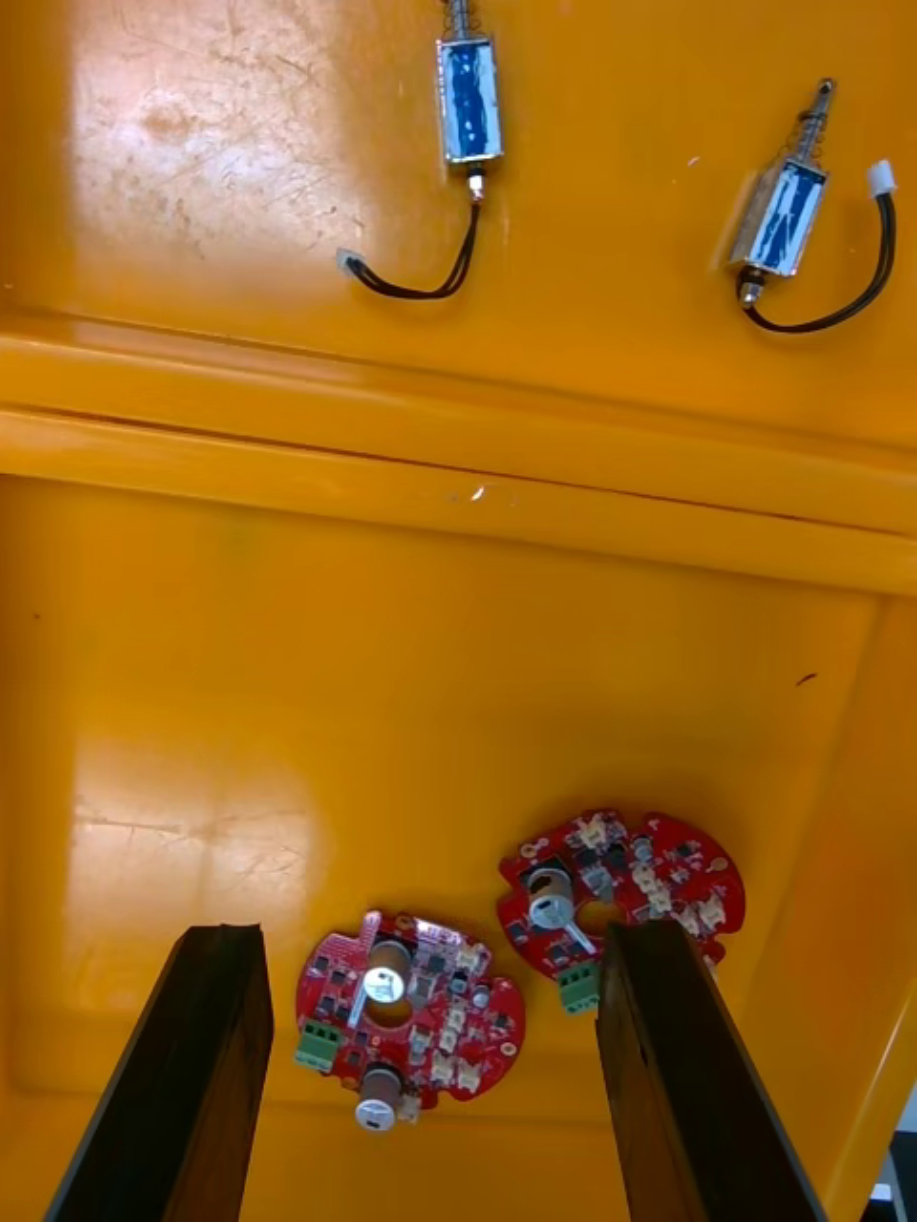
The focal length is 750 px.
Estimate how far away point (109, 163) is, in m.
0.212
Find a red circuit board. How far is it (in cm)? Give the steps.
Pixel: (658, 867)
Edge pixels: (498, 901), (740, 878)
Size in the image = sqrt((740 - 498)^2 + (901 - 878)^2) = 243 px
Physical size ≈ 9.0 cm
Depth = focal length * physical size / size in the image = 750 * 9.0 / 243 = 27.8 cm
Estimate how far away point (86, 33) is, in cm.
20.3
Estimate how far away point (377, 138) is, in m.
0.213
